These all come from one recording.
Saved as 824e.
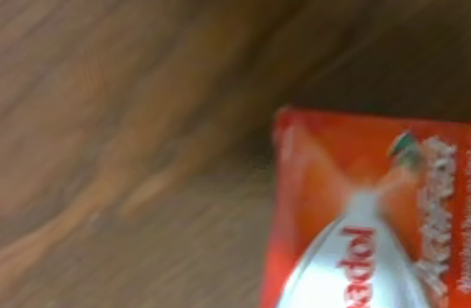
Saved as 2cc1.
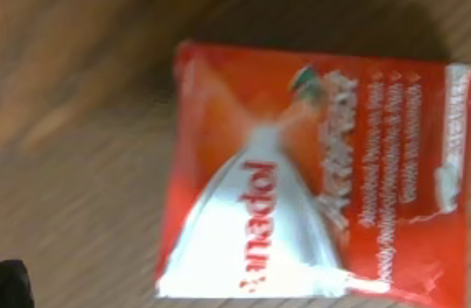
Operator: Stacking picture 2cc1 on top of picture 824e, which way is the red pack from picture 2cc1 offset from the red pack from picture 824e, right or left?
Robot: left
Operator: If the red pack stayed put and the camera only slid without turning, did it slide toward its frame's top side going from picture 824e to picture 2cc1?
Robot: no
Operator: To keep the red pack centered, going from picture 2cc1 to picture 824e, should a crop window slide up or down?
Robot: down
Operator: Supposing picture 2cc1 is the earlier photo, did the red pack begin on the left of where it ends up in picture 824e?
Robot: yes
